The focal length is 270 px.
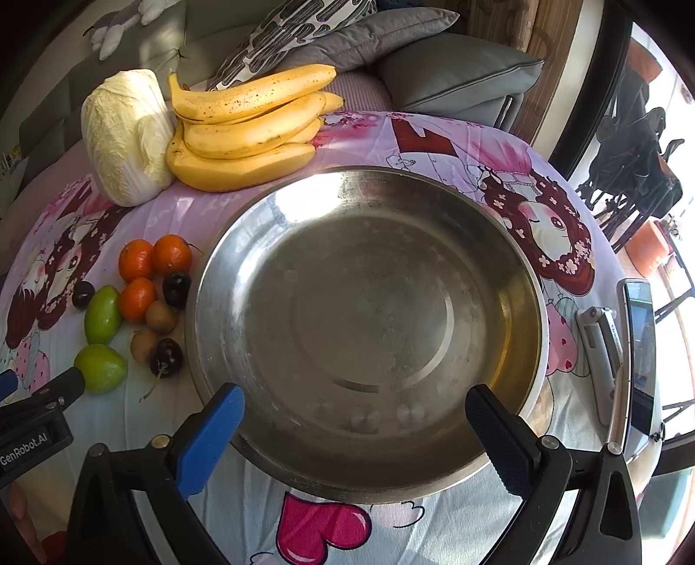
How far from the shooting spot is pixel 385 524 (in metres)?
0.112

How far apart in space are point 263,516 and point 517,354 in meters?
0.187

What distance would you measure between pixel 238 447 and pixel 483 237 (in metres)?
0.217

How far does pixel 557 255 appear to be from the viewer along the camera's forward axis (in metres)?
0.208

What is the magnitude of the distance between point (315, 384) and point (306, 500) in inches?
2.80

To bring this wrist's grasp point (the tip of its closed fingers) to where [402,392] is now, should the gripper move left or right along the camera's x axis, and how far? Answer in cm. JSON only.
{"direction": "right", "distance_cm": 2.9}

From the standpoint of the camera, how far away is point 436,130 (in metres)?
0.318

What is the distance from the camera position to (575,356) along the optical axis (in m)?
0.164

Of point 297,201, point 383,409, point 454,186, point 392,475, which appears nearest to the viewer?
point 392,475

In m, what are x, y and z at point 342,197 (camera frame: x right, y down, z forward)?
(-0.008, -0.092, 0.211)

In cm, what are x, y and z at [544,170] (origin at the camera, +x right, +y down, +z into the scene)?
(29.3, -20.9, 29.1)

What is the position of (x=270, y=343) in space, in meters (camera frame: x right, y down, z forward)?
(-0.053, 0.024, 0.167)

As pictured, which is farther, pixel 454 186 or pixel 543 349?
pixel 454 186

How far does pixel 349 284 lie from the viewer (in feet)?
0.624

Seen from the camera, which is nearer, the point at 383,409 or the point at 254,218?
the point at 383,409

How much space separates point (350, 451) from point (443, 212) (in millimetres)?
190

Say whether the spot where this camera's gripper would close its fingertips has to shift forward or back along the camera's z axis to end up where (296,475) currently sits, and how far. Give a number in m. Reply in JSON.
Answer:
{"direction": "back", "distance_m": 0.025}

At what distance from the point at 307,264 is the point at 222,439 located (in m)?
0.141

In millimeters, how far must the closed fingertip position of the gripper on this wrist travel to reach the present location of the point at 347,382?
31

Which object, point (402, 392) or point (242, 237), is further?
point (242, 237)

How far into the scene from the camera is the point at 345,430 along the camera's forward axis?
144 mm

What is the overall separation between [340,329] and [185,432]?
0.120 metres

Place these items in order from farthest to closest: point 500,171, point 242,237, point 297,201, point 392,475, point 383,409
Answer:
point 500,171 → point 297,201 → point 242,237 → point 383,409 → point 392,475

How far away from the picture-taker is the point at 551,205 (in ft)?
0.805

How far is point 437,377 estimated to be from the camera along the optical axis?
16.1 cm

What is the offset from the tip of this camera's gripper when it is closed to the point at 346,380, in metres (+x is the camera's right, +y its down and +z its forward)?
(-0.004, 0.009, 0.029)

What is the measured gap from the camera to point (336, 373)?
160 millimetres
